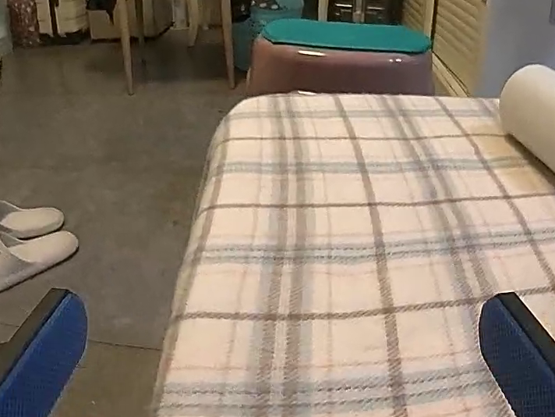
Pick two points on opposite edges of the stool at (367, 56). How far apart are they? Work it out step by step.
Actual size ≈ 31.0 cm
Edge pixels: (252, 56), (430, 57)
Size in the image = sqrt((430 - 252)^2 + (57 - 56)^2) = 178 px
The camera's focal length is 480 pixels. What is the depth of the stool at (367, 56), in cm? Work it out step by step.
Distance from the camera = focal length * actual size / size in the image = 480 * 31.0 / 178 = 83.6 cm
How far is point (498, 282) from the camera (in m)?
0.23
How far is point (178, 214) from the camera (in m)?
1.15
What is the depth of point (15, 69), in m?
2.19
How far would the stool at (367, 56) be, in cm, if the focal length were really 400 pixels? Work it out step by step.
Distance from the camera = focal length * actual size / size in the image = 400 * 31.0 / 178 = 69.7 cm
